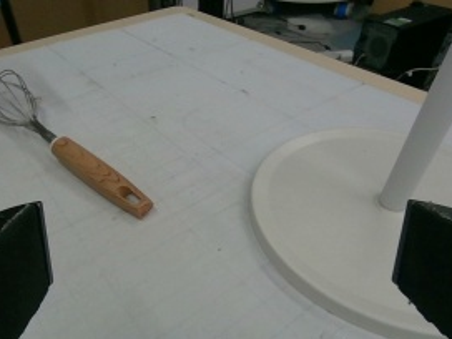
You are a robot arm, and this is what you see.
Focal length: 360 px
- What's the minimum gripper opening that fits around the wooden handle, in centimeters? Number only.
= 2.2
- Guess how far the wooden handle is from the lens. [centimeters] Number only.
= 30.4
